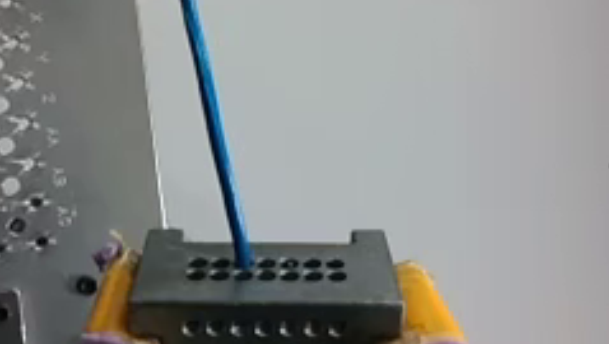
Input: What's the depth of the spot at pixel [14, 166] in this frame? [cm]
Output: 36.8 cm.
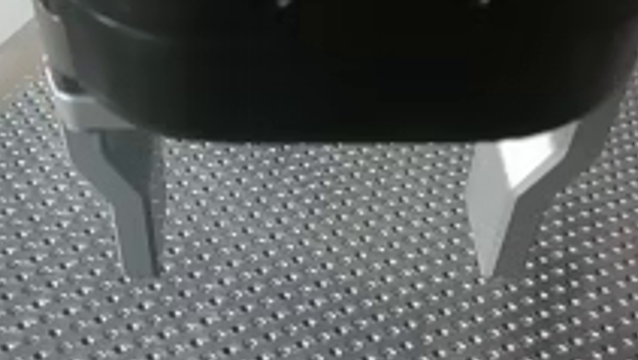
Input: What's the depth of the spot at pixel [406, 219] in this frame? [cm]
Output: 66.8 cm.
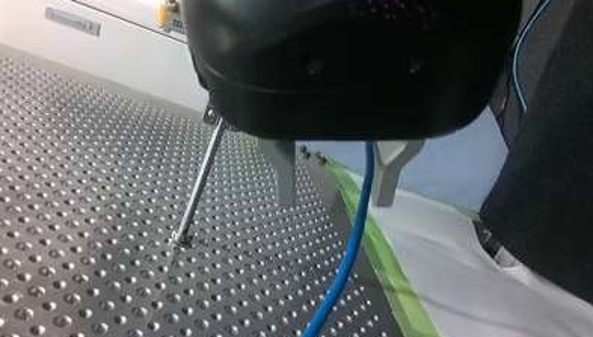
Input: What's the depth of the desk near [65, 212] in this frame? [cm]
Output: 35.1 cm.
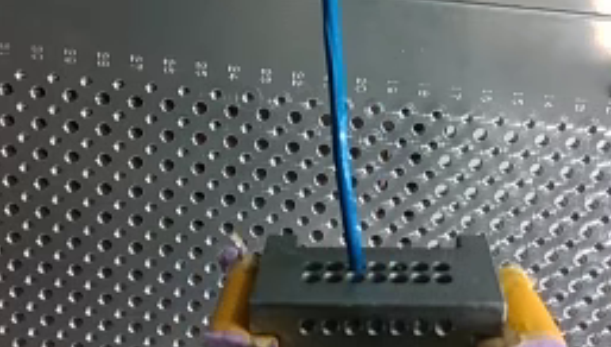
Input: What's the depth of the spot at pixel [124, 32] in this frame? [cm]
Output: 44.9 cm.
